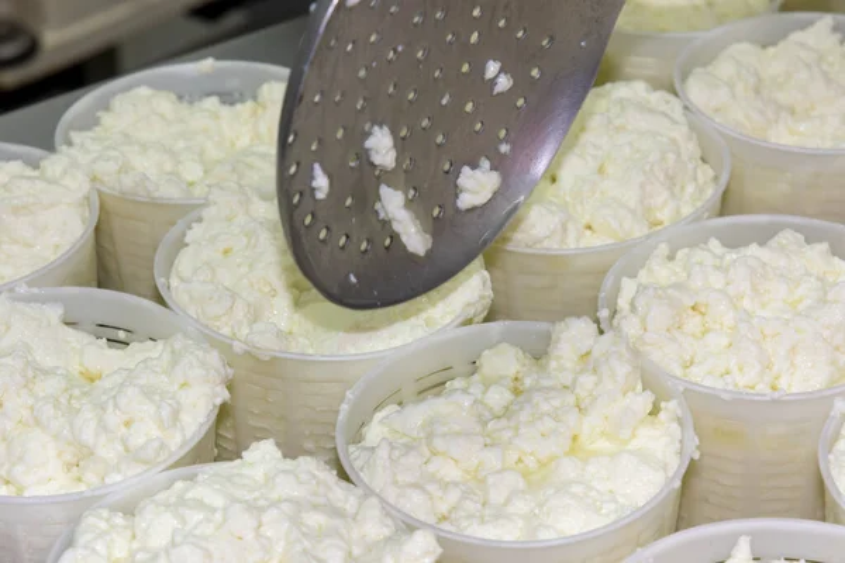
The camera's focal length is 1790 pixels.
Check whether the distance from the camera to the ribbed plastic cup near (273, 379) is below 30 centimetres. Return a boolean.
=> false
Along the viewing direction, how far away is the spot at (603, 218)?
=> 63.9 centimetres
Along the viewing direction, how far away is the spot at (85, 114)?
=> 70.0 centimetres
